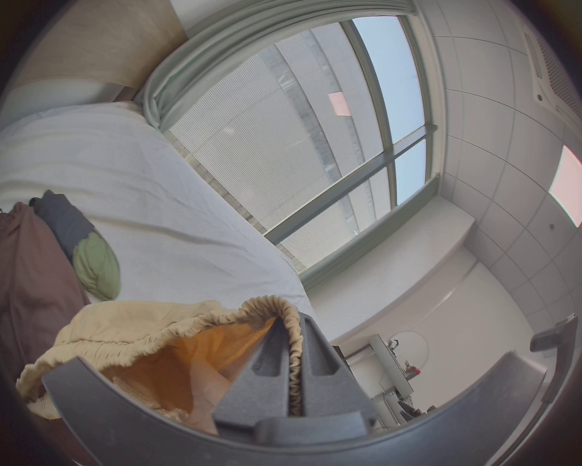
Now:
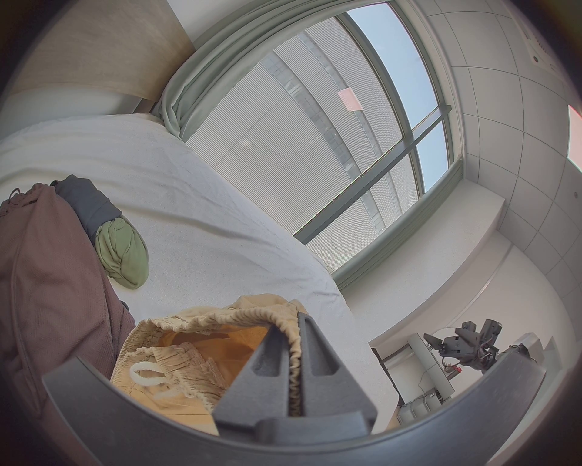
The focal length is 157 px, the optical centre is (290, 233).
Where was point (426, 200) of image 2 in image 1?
[398, 211]
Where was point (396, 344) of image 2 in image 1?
[357, 344]
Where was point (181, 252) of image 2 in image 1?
[150, 263]
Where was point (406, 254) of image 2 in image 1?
[374, 260]
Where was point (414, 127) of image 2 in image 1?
[396, 142]
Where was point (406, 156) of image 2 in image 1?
[385, 168]
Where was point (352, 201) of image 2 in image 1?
[326, 205]
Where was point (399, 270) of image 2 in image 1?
[367, 274]
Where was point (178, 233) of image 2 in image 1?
[147, 242]
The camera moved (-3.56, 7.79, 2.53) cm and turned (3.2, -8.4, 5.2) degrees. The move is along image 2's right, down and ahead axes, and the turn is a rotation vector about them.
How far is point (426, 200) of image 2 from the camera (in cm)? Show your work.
In image 1: (398, 211)
Lens distortion: too large to triangulate
Depth by eye ≈ 160.5 cm
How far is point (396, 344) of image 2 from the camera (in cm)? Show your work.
In image 1: (357, 344)
Lens distortion: too large to triangulate
Depth by eye ≈ 161.7 cm
